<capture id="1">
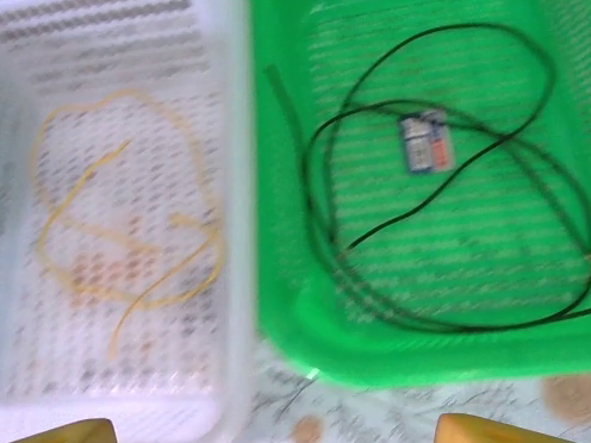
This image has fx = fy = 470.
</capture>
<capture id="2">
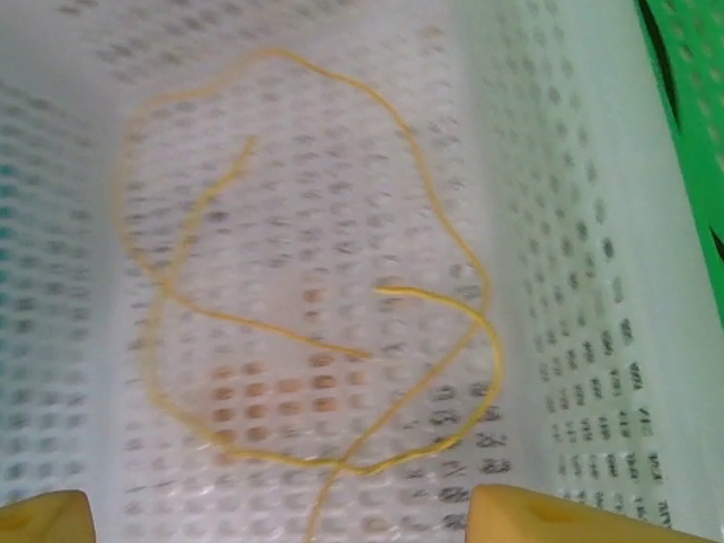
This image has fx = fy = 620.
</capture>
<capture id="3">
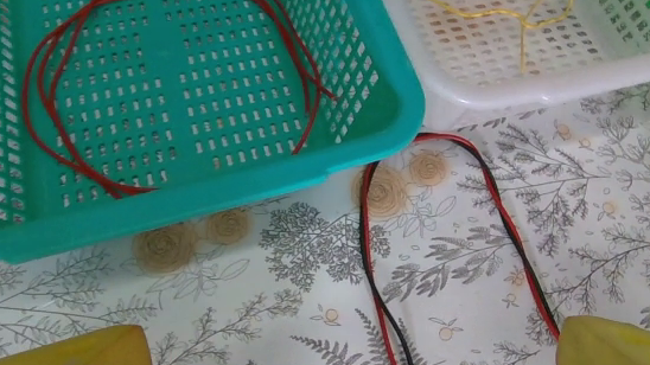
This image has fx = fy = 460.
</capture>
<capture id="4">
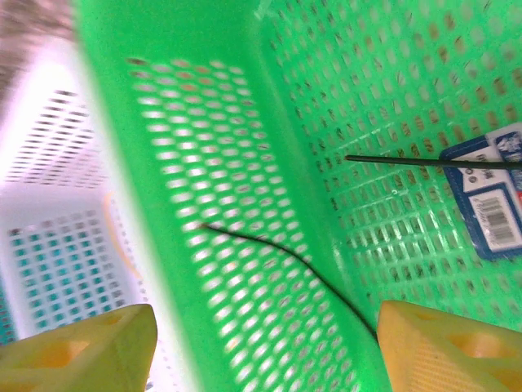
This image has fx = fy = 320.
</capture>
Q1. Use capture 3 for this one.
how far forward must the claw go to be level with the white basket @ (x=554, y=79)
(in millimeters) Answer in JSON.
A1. {"answer_mm": 177}

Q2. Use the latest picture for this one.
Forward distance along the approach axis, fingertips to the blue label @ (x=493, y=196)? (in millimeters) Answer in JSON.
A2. {"answer_mm": 55}

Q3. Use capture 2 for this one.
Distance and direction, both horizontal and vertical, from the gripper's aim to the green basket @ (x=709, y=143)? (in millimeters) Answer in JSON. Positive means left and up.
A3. {"left_mm": -161, "up_mm": 24}

